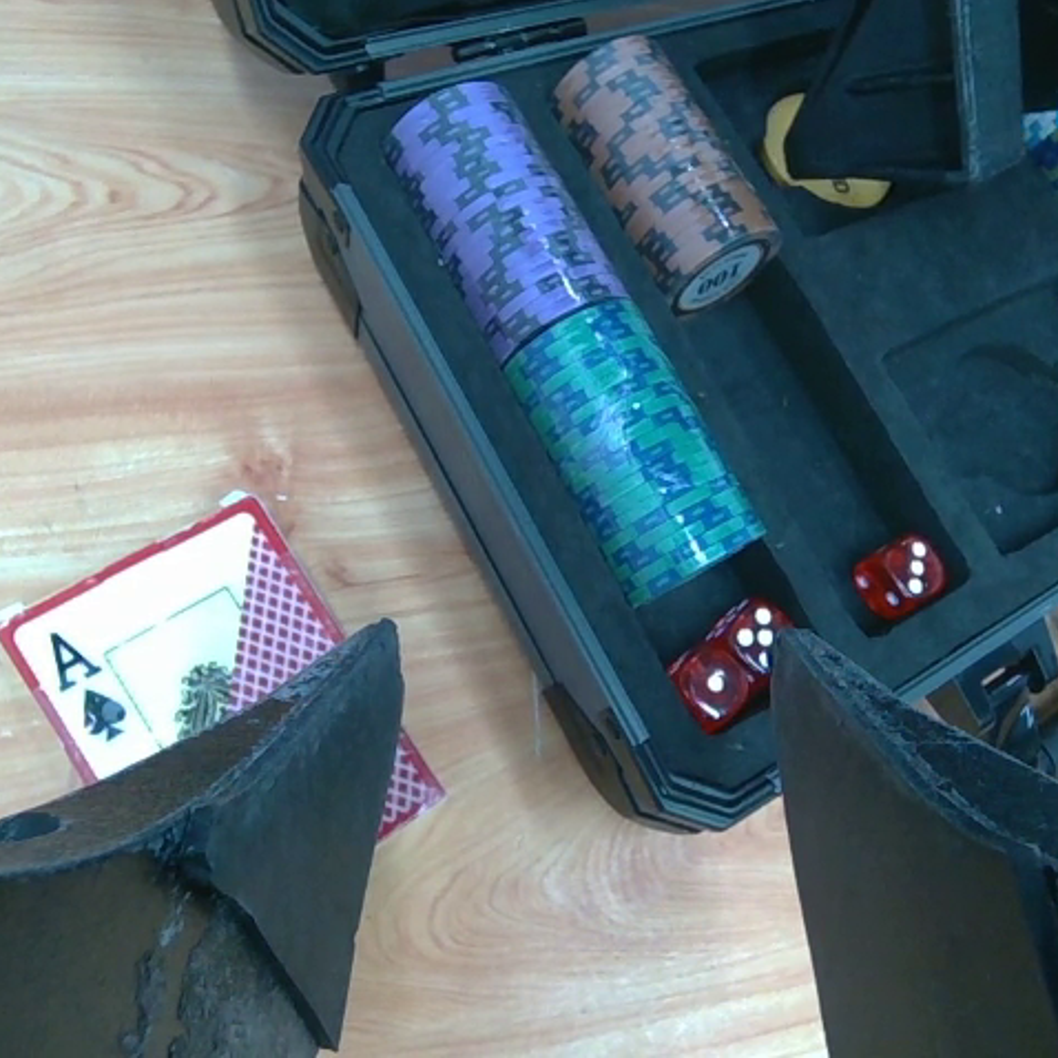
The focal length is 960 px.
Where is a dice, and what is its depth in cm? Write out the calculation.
Location: (899, 581)
Edges: (864, 599), (940, 554)
Size in the image = sqrt((940 - 864)**2 + (599 - 554)**2) = 88 px
Real size ~ 2.4 cm
Distance = focal length * real size / size in the image = 960 * 2.4 / 88 = 26.2 cm
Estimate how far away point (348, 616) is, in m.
0.258
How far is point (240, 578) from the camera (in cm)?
23.2
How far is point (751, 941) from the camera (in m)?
0.262
